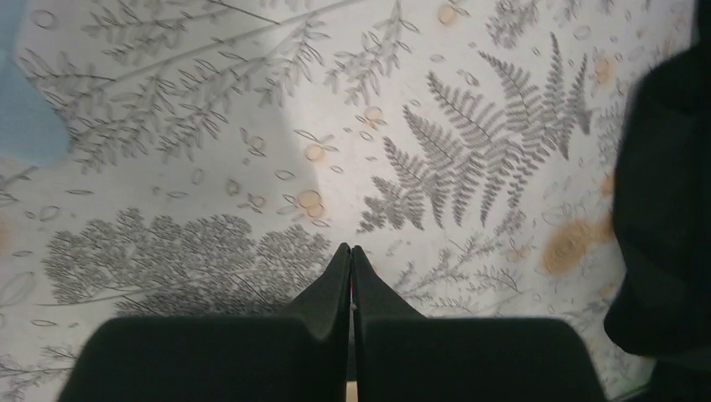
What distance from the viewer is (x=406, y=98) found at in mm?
175

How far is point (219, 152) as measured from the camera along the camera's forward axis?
0.159 m

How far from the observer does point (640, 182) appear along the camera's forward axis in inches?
9.59

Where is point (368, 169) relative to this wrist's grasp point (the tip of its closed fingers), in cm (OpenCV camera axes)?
(0.8, -3.7, 3.5)

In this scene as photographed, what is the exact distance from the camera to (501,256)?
24.2cm

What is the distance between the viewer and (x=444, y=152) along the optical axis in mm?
194

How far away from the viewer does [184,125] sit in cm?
15.0

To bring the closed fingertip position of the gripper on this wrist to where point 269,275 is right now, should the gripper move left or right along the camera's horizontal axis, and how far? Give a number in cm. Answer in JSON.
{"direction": "left", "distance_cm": 4.5}

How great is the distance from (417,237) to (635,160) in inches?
6.18

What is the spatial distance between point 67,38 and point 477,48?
170 mm

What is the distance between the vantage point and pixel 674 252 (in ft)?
0.915

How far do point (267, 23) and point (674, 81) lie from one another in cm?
24.0

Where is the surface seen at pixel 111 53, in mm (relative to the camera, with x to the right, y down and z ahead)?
(-91, -56, 132)

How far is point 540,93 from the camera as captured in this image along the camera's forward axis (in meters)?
0.198

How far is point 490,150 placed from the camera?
203mm

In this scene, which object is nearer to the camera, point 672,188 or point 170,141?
point 170,141

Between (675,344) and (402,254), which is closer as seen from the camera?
(402,254)

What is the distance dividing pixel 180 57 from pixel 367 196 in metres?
0.105

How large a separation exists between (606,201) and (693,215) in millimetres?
77

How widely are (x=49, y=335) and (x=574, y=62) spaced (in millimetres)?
301

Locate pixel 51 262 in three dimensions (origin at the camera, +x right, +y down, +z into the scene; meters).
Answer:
(-0.133, 0.025, 0.155)

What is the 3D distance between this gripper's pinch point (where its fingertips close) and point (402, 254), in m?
0.072

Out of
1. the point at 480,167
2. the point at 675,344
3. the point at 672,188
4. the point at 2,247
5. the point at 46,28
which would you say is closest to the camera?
the point at 46,28

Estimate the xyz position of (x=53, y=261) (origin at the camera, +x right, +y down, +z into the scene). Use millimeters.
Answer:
(-133, 25, 155)

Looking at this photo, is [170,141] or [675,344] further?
[675,344]

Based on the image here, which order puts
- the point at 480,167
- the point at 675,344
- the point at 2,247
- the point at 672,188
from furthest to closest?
the point at 675,344, the point at 672,188, the point at 480,167, the point at 2,247

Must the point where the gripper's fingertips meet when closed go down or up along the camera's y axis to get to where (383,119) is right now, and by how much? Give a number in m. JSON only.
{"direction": "up", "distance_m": 0.060}
